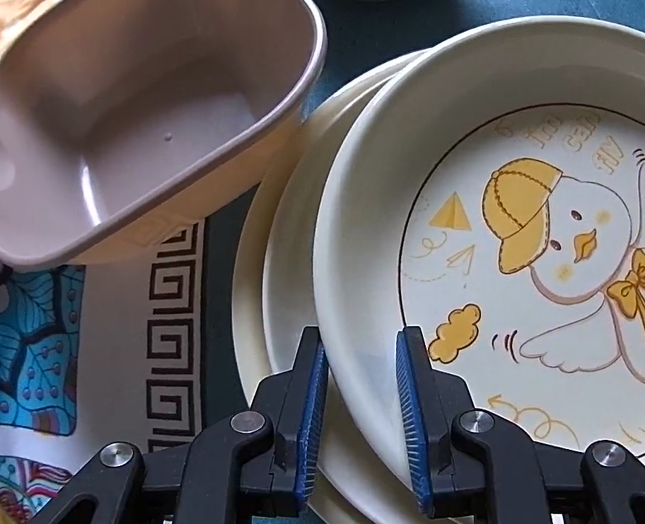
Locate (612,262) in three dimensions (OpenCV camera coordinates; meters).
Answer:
(0.099, 0.002, 0.126)

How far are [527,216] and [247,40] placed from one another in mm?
150

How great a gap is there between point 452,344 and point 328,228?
53 millimetres

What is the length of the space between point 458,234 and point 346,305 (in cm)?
4.8

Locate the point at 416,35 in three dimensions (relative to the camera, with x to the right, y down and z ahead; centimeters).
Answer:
(4.8, -11.8, 20.2)

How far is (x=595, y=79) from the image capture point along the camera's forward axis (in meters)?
0.134

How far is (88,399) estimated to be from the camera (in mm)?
165

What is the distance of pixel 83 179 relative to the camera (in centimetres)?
19.6

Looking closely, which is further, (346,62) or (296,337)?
(346,62)

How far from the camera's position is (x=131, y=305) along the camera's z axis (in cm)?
17.6

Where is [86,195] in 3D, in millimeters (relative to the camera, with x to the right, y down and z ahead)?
(-118, -31, 193)

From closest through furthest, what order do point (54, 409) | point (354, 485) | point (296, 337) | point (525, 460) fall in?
point (525, 460), point (354, 485), point (296, 337), point (54, 409)

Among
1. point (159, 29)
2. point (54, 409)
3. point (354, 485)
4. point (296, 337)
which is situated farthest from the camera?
point (159, 29)

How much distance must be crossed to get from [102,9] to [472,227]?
0.678ft

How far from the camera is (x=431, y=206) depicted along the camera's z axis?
5.67 inches

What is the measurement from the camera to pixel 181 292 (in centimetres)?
17.4

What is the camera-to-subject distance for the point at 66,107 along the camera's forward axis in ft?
0.647

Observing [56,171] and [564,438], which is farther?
[56,171]

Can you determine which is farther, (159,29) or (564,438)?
(159,29)

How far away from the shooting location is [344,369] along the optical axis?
0.107 m

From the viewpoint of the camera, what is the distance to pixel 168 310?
0.567 feet

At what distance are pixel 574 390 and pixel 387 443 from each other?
2.62 inches

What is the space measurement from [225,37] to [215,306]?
0.133 metres
